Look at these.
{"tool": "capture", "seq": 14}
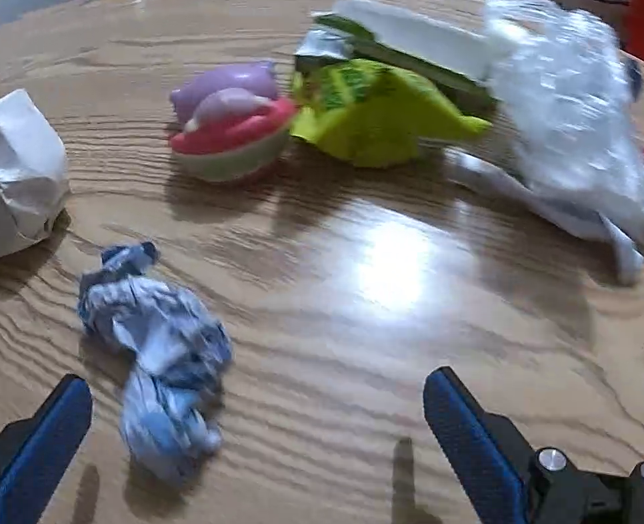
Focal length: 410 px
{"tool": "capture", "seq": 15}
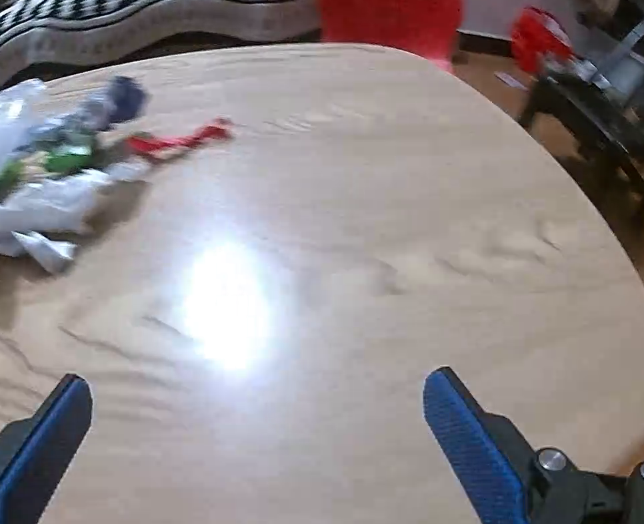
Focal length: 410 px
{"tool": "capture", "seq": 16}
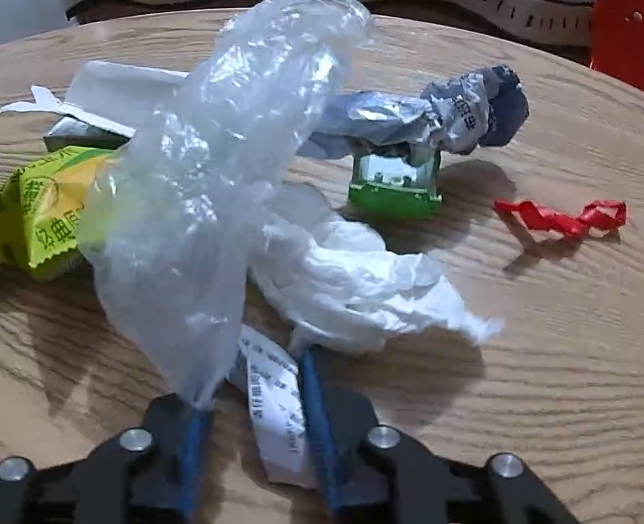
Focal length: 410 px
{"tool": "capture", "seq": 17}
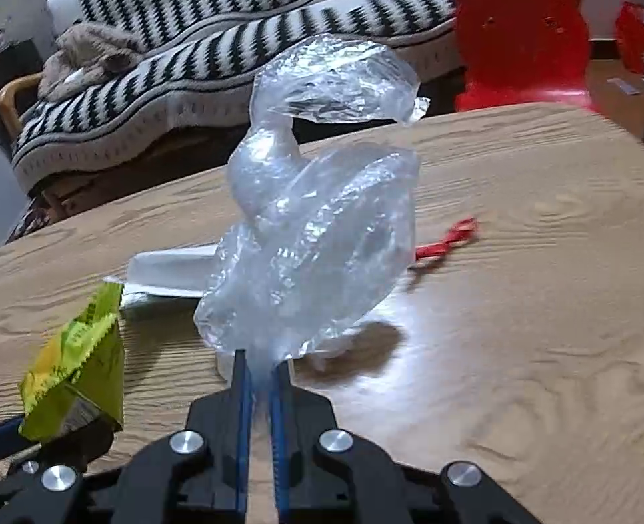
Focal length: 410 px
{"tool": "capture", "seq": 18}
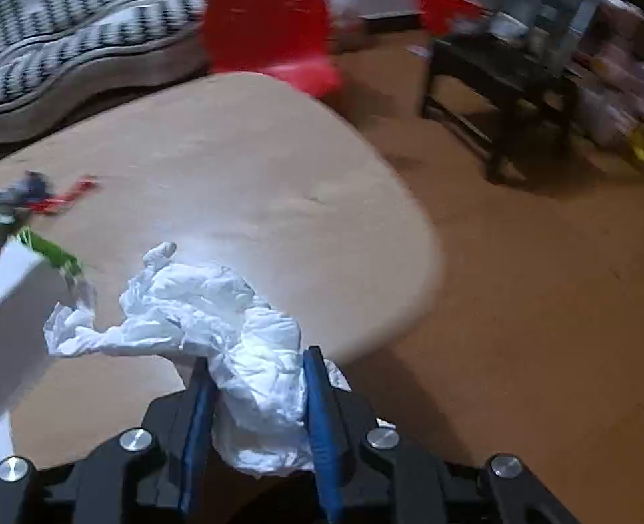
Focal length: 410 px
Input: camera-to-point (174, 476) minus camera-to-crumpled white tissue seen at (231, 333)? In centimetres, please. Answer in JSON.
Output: {"value_cm": -4.7}
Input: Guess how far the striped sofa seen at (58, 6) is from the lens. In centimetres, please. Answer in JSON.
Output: {"value_cm": 108.2}
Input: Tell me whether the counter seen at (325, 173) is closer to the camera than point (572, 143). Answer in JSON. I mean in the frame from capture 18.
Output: {"value": true}
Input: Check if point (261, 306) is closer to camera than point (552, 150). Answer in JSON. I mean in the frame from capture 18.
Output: {"value": true}
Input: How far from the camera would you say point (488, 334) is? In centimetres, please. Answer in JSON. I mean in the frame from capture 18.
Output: {"value_cm": 75.3}
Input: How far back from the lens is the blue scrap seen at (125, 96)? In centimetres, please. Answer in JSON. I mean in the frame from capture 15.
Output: {"value_cm": 27.5}
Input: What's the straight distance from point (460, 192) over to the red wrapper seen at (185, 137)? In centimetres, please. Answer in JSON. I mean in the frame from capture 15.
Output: {"value_cm": 21.0}
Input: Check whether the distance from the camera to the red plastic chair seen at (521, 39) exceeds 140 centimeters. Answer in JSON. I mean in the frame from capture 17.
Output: {"value": false}
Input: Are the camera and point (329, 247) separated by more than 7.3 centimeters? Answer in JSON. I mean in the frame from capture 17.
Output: {"value": true}
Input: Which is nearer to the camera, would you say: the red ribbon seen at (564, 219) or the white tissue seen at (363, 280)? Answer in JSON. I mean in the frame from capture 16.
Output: {"value": "white tissue"}
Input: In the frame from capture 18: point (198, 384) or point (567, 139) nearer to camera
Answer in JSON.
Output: {"value": "point (198, 384)"}
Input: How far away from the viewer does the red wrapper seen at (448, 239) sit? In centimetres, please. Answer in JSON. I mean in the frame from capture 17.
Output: {"value_cm": 32.3}
